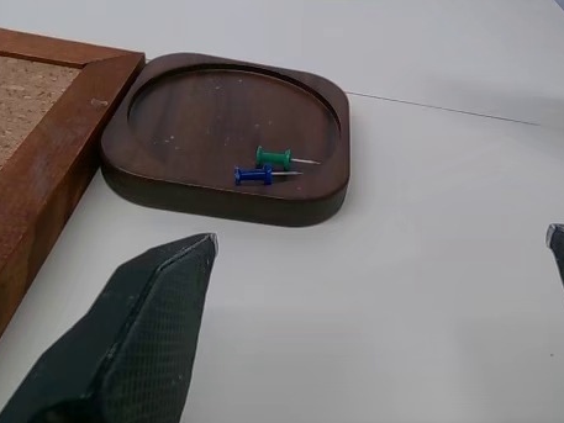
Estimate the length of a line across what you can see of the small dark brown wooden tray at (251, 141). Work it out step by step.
Actual size ≈ 8.9 cm
Opposite edges: (110, 121), (350, 156)
Size in the image = √((350 − 110)² + (156 − 121)²) = 243 px
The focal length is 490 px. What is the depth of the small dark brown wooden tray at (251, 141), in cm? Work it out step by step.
Distance from the camera = focal length × actual size / size in the image = 490 × 8.9 / 243 = 17.9 cm
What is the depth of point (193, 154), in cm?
17.6
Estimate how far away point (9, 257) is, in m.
0.120
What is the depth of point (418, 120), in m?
0.247
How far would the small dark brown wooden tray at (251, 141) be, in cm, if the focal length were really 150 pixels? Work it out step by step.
Distance from the camera = focal length × actual size / size in the image = 150 × 8.9 / 243 = 5.5 cm
